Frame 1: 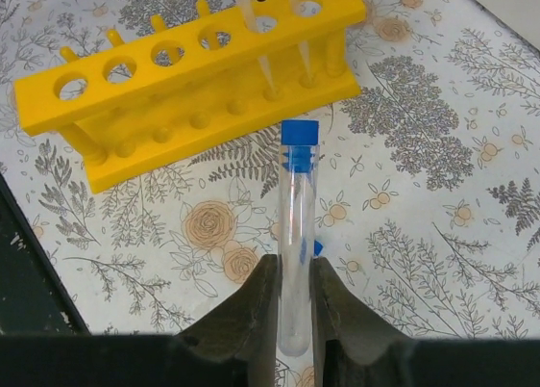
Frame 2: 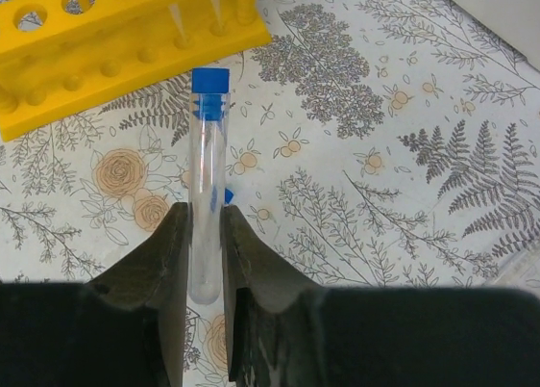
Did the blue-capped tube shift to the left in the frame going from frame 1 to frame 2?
Yes
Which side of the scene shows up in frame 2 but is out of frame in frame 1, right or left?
Right
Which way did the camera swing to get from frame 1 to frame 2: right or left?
Right
